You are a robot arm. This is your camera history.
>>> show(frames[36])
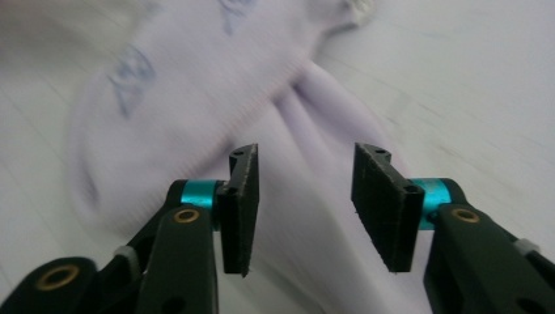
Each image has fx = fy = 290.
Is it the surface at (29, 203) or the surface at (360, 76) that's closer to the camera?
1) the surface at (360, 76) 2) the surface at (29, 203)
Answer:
2) the surface at (29, 203)
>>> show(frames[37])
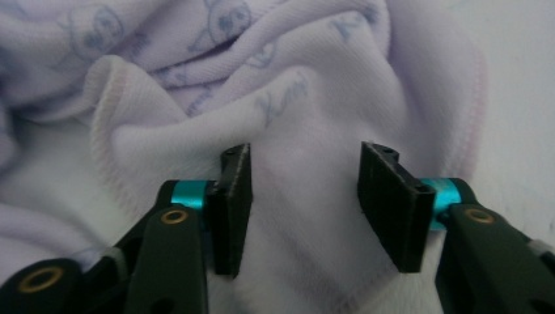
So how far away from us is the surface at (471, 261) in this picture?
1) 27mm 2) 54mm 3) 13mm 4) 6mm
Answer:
2) 54mm
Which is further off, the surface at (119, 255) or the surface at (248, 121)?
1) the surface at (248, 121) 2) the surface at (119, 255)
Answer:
1) the surface at (248, 121)
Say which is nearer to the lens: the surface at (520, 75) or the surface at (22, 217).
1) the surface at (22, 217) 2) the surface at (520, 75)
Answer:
1) the surface at (22, 217)
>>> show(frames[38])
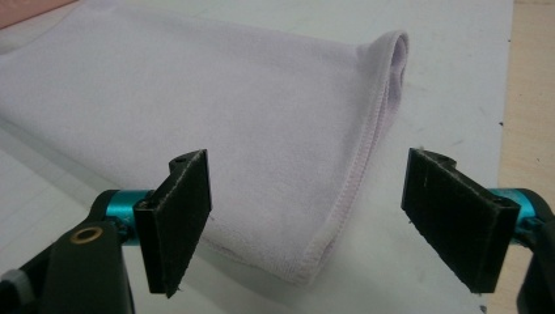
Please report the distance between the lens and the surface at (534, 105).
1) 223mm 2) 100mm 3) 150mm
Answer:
1) 223mm
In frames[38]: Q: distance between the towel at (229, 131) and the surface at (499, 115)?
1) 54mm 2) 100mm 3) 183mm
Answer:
3) 183mm
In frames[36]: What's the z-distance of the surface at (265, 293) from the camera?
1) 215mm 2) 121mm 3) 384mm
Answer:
2) 121mm
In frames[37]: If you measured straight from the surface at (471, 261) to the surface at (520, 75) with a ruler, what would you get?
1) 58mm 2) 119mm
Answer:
2) 119mm
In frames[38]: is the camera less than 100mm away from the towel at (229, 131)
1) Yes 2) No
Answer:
2) No
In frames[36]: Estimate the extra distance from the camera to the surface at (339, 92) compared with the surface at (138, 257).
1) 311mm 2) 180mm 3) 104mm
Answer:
3) 104mm
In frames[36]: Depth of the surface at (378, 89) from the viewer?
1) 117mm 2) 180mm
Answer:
2) 180mm
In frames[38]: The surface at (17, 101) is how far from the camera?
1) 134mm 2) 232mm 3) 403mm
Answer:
2) 232mm
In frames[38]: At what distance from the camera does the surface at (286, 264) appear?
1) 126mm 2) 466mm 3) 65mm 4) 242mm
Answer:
1) 126mm
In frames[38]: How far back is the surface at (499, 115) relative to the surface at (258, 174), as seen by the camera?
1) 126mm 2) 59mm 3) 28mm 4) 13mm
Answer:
3) 28mm
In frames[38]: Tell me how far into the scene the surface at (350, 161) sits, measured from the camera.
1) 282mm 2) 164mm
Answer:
2) 164mm
